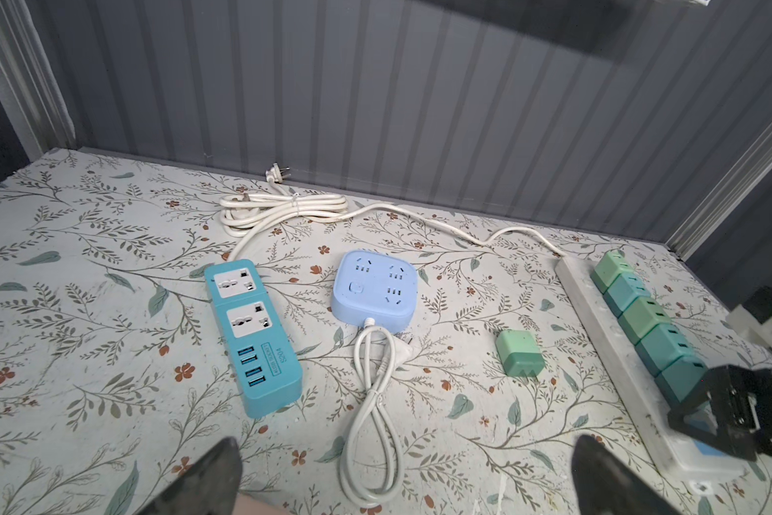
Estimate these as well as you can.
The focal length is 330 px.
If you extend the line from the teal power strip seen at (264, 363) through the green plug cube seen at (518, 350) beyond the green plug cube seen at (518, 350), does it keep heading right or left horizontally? right
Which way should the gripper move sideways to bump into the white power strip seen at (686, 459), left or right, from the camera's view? right
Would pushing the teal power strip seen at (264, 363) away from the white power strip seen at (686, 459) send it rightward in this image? no
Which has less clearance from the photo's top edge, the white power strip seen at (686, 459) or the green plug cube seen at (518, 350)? the green plug cube
